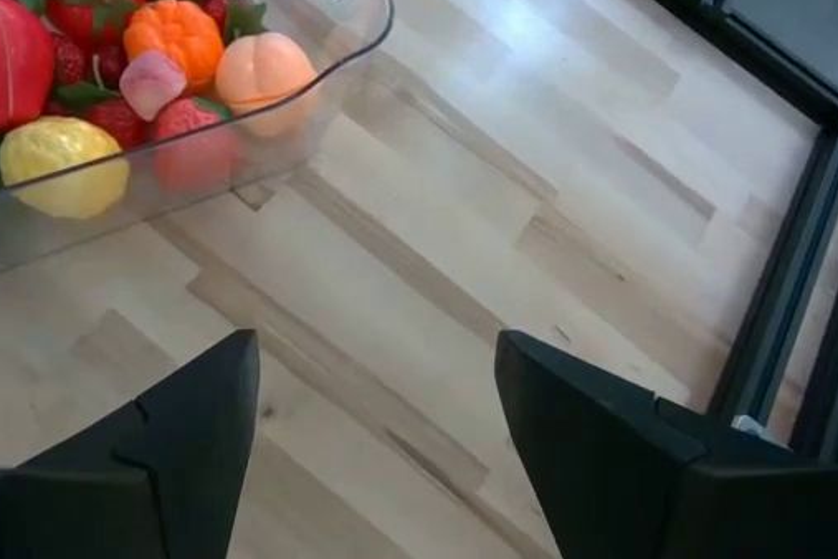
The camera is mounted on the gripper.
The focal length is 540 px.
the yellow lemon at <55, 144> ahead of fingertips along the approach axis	14 centimeters
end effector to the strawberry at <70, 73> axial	19 centimeters
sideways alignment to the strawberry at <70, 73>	Left 15 centimeters
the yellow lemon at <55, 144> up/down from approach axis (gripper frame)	Up 2 centimeters
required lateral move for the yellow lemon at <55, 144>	Left
